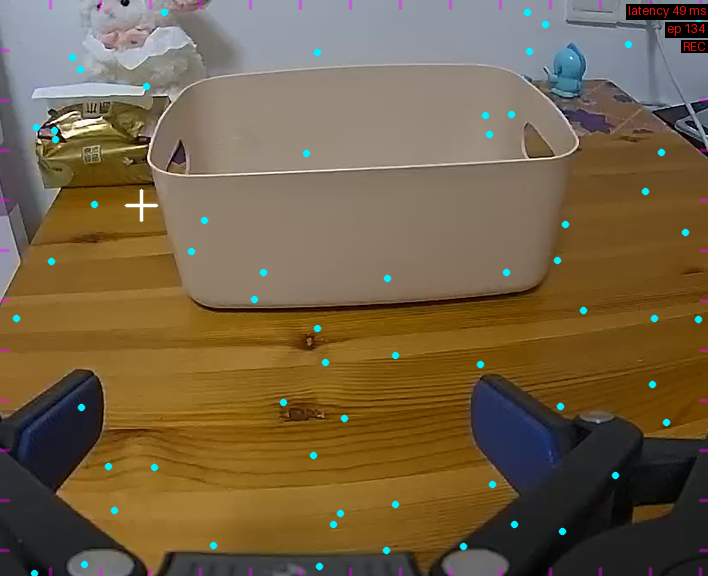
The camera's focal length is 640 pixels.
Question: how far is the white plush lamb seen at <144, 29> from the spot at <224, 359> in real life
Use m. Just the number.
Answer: 0.431

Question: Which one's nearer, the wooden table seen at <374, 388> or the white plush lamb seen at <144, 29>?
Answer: wooden table

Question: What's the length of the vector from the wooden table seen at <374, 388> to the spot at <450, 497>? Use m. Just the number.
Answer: 0.094

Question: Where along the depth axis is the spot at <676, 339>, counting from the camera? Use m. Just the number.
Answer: 0.424

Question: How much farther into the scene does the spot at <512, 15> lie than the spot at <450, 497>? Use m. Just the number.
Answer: 0.477

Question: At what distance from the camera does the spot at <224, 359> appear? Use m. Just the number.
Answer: 0.423

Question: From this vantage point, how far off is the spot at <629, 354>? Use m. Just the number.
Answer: 0.415

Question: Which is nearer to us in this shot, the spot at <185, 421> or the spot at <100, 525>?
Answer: spot at <100, 525>

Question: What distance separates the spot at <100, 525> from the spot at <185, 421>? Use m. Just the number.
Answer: 0.088

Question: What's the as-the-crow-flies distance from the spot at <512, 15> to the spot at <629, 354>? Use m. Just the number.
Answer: 0.576

